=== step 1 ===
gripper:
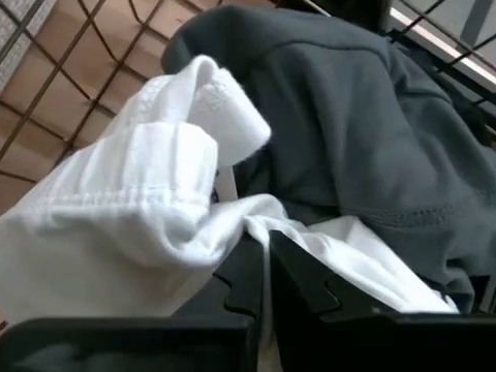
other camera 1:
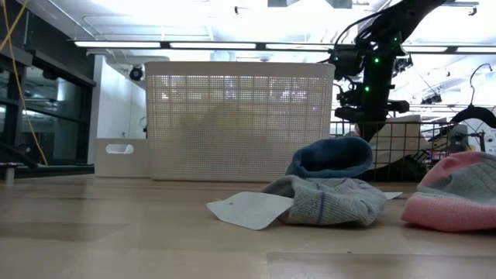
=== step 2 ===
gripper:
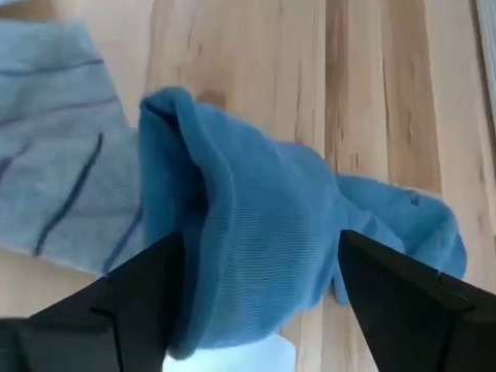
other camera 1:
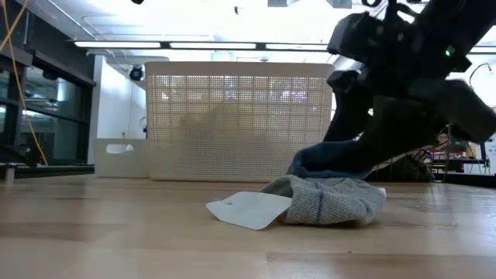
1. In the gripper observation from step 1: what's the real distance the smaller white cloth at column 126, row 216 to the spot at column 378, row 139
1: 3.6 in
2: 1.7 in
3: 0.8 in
1
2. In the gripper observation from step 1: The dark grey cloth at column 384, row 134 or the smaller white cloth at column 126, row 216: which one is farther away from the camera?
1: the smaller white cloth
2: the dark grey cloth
2
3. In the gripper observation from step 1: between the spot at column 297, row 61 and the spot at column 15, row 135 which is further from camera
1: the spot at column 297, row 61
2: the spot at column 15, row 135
2
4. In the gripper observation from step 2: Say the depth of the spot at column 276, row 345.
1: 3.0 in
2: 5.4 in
2
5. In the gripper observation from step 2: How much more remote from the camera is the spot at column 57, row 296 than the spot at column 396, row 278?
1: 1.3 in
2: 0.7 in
1
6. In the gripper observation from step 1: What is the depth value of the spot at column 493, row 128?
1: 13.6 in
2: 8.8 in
2
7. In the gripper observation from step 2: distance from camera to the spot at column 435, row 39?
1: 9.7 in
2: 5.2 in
1
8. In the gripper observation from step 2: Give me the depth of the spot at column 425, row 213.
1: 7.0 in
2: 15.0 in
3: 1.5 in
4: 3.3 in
1
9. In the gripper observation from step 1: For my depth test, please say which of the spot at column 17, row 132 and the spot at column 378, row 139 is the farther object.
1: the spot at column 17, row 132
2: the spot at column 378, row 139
1
